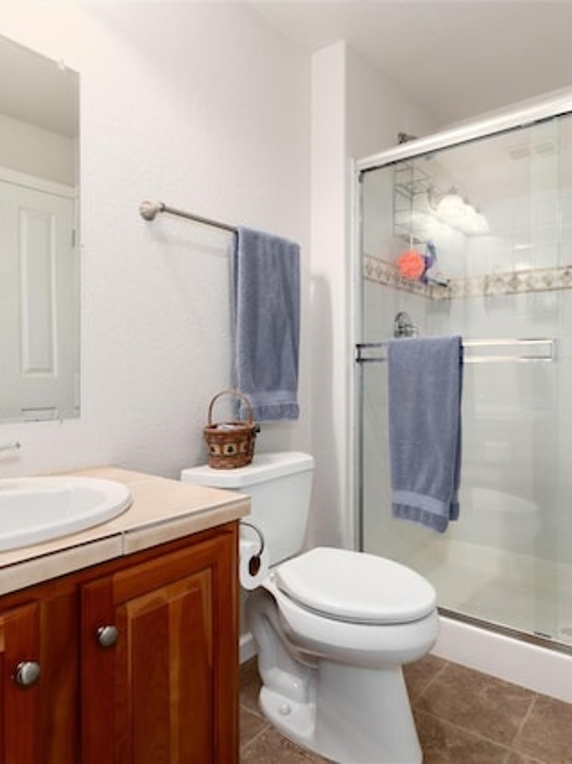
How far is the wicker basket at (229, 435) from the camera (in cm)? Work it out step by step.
Opposite edges: (231, 388), (231, 469)
Physical size ≈ 24.1 cm
Size in the image = 469 − 388 = 81 px
Focal length ≈ 500 px
Depth = focal length × physical size ÷ size in the image = 500 × 24.1 ÷ 81 = 148.8 cm
